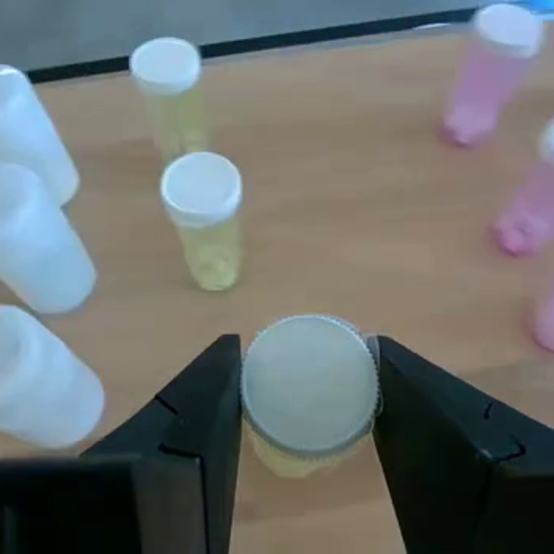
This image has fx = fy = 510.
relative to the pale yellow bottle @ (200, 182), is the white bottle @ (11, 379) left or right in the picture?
left

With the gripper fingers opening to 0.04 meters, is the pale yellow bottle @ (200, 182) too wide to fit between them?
nope

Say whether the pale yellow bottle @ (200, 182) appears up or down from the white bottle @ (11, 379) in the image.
up

